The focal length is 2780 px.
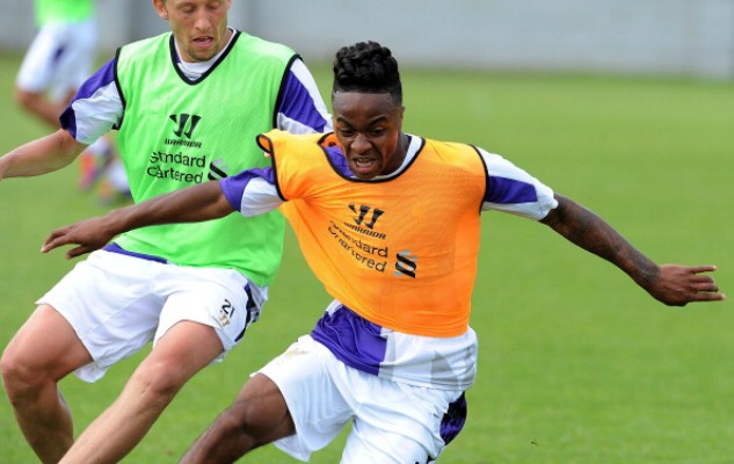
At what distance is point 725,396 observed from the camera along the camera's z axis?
16312mm

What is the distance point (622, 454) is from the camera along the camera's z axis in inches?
549

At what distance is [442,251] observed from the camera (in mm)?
10672

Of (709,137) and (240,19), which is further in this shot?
(240,19)

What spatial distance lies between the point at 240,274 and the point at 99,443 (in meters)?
1.33

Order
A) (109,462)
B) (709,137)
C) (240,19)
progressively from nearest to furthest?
(109,462) → (709,137) → (240,19)

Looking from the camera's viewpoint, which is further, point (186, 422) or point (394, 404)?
point (186, 422)

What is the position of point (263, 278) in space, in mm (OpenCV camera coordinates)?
(-433, 197, 11687)

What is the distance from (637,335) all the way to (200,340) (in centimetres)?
907

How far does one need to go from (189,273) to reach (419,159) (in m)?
1.35

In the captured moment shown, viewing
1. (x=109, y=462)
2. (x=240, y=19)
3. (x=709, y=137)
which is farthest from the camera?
(x=240, y=19)

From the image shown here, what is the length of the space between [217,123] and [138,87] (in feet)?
1.46

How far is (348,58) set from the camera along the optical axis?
10203 millimetres

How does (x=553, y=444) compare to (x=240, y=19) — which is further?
(x=240, y=19)

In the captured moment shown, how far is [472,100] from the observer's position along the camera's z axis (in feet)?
174

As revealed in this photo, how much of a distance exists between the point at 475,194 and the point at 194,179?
1.56m

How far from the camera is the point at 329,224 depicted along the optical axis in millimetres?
10859

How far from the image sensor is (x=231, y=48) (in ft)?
39.0

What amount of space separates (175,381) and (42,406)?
0.96 m

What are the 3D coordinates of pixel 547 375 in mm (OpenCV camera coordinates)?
(1110, 879, 17094)

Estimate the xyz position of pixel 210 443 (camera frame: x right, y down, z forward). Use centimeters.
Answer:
(-57, 78, 1022)

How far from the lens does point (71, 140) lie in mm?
12070

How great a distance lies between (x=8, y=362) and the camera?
1102 cm
